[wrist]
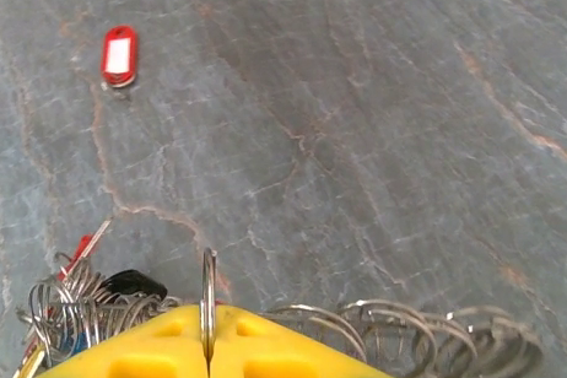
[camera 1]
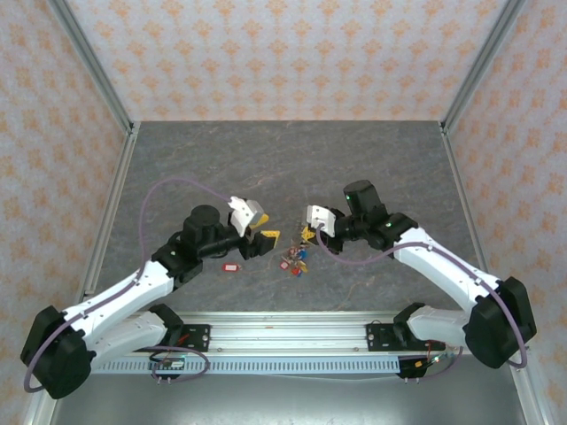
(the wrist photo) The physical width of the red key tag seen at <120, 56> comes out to 2.3 cm.
